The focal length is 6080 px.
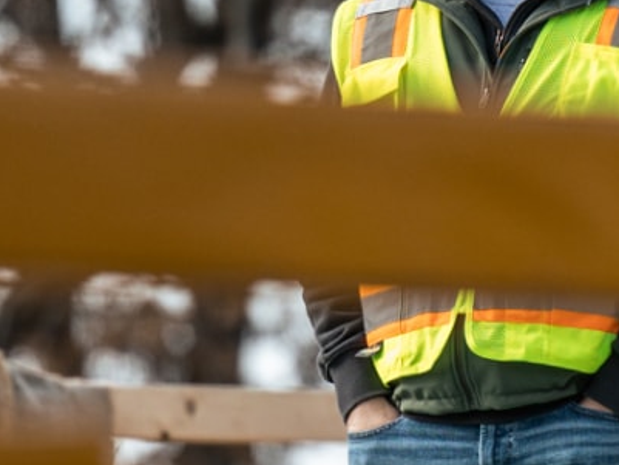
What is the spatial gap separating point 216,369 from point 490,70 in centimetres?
2447

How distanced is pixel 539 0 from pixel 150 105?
573 centimetres

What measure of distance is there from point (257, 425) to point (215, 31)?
62.3ft

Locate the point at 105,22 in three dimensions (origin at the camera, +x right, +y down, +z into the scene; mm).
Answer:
(-1166, -1202, 34845)

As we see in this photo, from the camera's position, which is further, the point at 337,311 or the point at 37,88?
the point at 337,311

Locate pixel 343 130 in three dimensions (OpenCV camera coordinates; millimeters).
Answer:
(27, -81, 4860)

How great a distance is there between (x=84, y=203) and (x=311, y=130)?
0.75ft

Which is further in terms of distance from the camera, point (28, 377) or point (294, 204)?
point (28, 377)

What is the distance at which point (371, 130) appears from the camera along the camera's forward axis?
4.88 metres

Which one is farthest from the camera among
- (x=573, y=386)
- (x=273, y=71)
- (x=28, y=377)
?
(x=28, y=377)

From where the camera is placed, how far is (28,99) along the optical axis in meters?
4.69

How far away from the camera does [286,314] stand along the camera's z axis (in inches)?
1417

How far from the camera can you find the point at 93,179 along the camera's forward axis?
4721 millimetres

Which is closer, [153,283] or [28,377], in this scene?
[153,283]

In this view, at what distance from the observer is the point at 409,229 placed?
192 inches

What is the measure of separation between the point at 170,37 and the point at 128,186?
98.9 feet

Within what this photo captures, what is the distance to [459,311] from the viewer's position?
1009cm

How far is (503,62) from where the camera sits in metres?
10.4

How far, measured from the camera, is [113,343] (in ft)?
116

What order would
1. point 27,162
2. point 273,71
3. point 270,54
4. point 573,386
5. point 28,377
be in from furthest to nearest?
point 270,54
point 28,377
point 573,386
point 273,71
point 27,162

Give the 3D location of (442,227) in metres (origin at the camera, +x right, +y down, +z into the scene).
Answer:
(0.11, 0.00, 4.90)

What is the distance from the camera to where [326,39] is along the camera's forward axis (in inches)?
1422

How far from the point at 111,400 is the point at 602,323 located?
24.1ft
